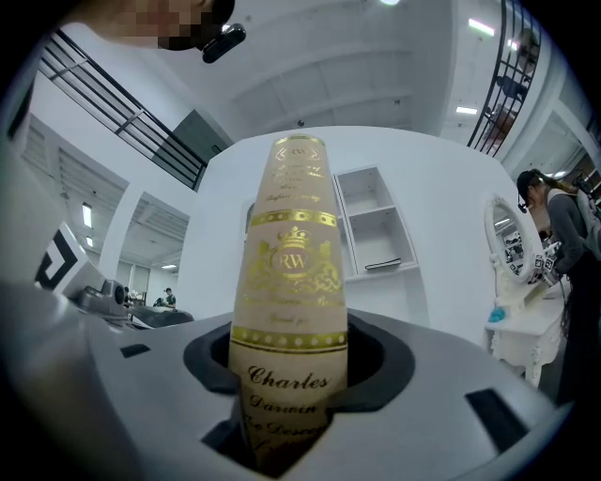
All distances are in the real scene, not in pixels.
A straight line from the spot at pixel 327,116 to the spot at pixel 180,148 would be three hundred sixty centimetres long.
The spot at pixel 325,179 and the spot at pixel 240,123 are four hundred forty-five centimetres apart.
Relative to the spot at pixel 325,179, the spot at pixel 327,116 is further back by three hundred two centimetres.
The spot at pixel 275,207 lies at roughly eight centimetres from the camera.
Behind the spot at pixel 180,148, at a greater camera distance, sits the spot at pixel 240,123, by one hundred two centimetres.
In terms of distance to the camera, between the spot at pixel 198,190 and the spot at pixel 393,290 the larger belongs to the spot at pixel 198,190.
The distance separating the spot at pixel 275,207 and the spot at pixel 393,290 is roughly ninety-one centimetres.
